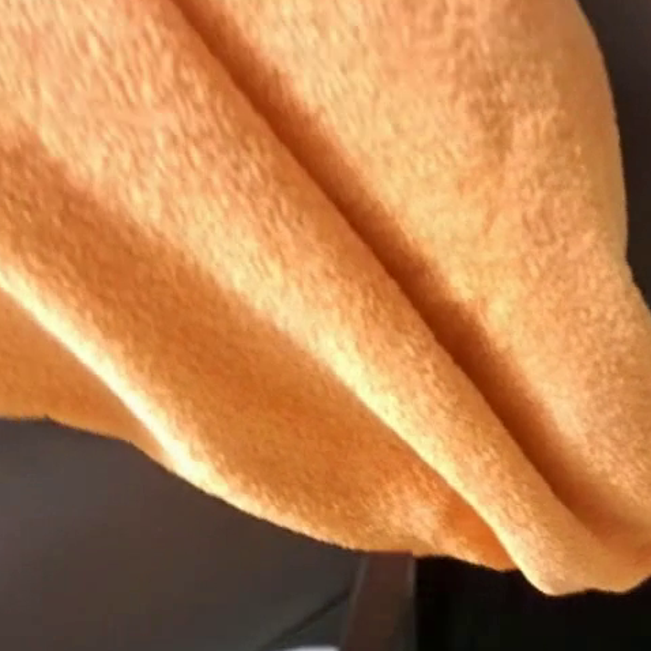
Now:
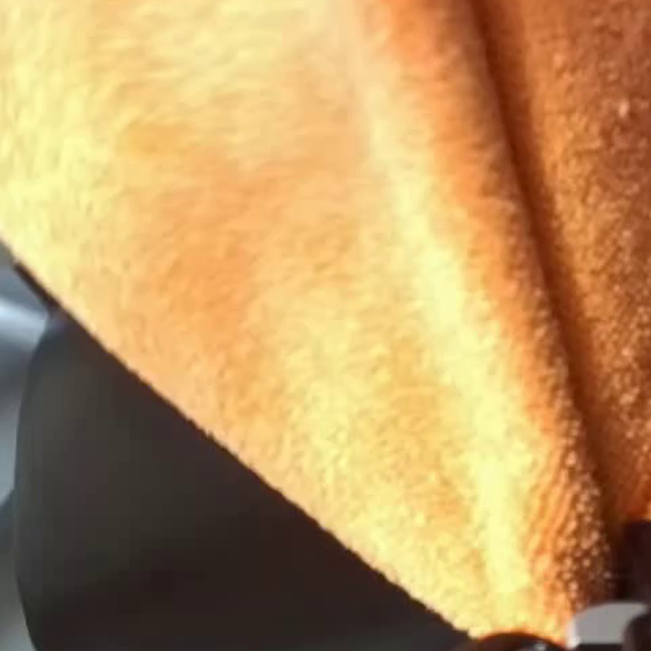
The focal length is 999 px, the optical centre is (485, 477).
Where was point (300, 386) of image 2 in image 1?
out of view
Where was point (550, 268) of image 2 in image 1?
out of view
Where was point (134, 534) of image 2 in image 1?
out of view
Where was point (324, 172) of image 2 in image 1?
out of view
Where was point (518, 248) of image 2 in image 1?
out of view
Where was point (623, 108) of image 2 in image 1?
out of view
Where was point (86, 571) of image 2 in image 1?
out of view
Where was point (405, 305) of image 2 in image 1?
out of view
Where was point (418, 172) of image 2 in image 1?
out of view
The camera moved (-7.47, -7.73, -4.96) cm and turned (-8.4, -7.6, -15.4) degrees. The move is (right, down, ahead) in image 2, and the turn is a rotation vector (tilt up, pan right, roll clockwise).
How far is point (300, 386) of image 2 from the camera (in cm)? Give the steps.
Match in image 1: out of view, so can't triangulate
Depth by eye ≈ 18.1 cm
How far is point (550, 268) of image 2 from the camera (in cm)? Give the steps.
Match in image 1: out of view, so can't triangulate
Depth by eye ≈ 16.3 cm
